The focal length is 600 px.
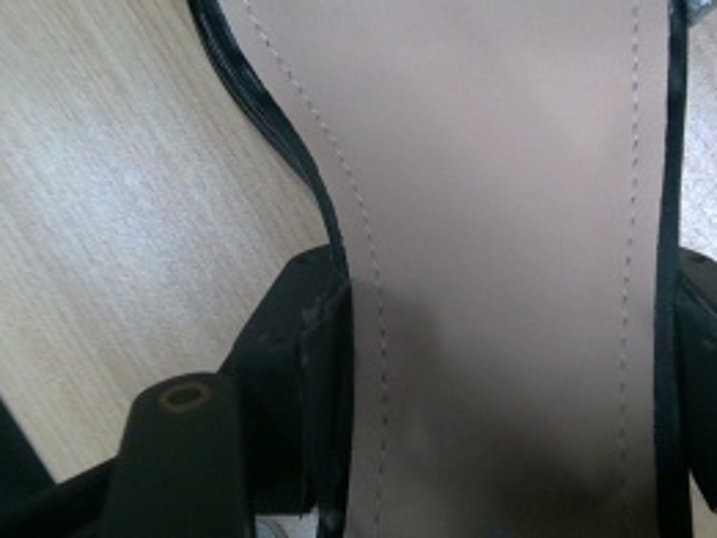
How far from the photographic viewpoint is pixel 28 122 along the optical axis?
0.429 ft

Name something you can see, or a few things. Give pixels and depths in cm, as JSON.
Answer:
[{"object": "insole", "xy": [509, 199], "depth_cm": 8.8}]

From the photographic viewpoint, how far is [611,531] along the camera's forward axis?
0.266ft

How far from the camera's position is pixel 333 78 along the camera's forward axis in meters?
0.09

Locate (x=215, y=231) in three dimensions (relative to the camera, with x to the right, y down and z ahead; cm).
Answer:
(-2.8, -0.8, 12.5)

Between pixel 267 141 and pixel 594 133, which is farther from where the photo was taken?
pixel 267 141

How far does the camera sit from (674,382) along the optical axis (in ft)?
0.26

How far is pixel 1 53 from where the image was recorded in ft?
0.43

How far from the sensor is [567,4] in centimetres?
8.4

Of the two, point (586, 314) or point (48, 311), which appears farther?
point (48, 311)

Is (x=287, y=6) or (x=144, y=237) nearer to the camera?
(x=287, y=6)

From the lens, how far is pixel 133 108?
126 mm

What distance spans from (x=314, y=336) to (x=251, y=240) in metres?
0.05

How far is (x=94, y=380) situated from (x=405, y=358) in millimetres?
78

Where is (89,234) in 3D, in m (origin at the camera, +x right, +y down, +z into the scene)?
(-0.054, -0.007, 0.131)

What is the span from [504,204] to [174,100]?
0.236 ft

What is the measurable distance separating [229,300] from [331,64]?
0.06m

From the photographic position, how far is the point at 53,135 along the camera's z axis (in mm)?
130
